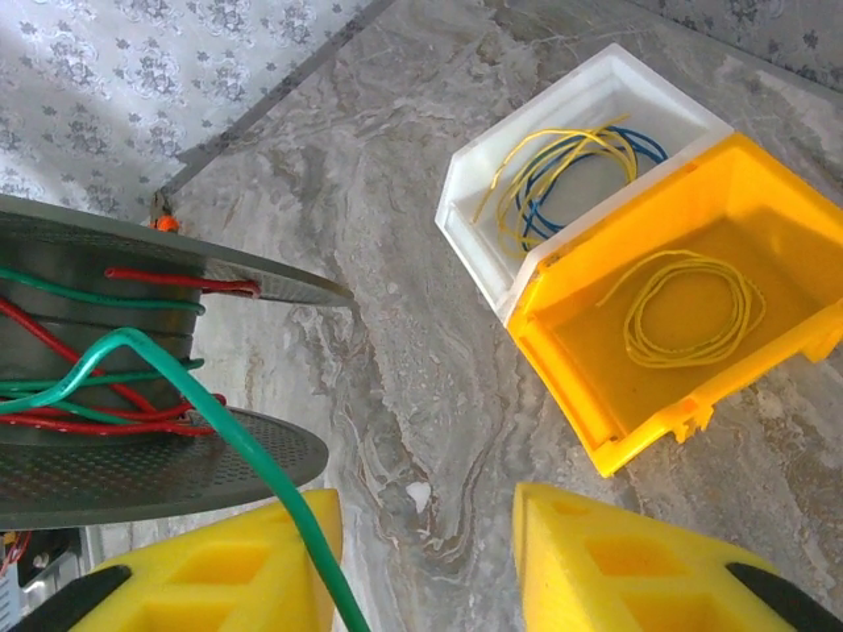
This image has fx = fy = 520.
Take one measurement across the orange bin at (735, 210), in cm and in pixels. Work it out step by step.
Physical span ≈ 12.4 cm
Edges: (630, 201), (747, 384)
Span in pixels = √((747 − 630)² + (384 − 201)²) = 217 px
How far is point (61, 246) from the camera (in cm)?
15.2
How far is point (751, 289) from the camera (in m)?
0.333
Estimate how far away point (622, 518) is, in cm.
7.6
